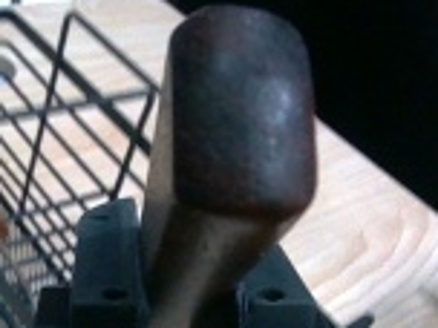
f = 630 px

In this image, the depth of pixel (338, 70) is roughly 148.3 centimeters.
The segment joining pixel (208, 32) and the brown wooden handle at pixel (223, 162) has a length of 1.3 centimeters.
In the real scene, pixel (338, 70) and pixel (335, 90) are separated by 4.4 centimeters, point to point.
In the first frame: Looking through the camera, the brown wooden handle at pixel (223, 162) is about 6.0 centimeters away.
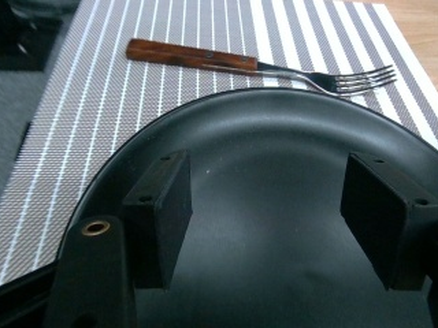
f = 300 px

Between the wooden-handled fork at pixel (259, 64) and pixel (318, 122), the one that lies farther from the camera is the wooden-handled fork at pixel (259, 64).
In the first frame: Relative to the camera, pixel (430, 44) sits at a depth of 133.9 centimeters.
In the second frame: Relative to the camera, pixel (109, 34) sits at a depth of 24.7 centimeters.
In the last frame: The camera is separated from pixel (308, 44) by 25.6 centimeters.
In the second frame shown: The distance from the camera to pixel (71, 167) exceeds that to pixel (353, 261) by 3.0 centimeters.
